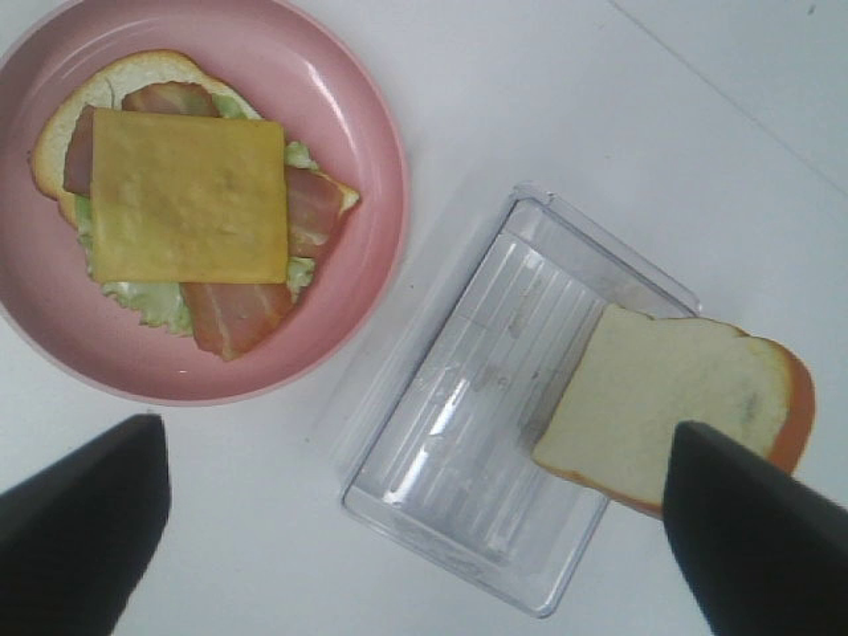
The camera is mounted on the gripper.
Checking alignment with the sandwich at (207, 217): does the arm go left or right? left
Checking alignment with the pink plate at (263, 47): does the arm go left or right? left
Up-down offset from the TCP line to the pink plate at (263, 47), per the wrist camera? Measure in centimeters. 6.8 cm up
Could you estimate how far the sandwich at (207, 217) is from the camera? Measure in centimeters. 31.7 cm
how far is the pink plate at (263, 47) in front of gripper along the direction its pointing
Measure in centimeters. 27.2 cm
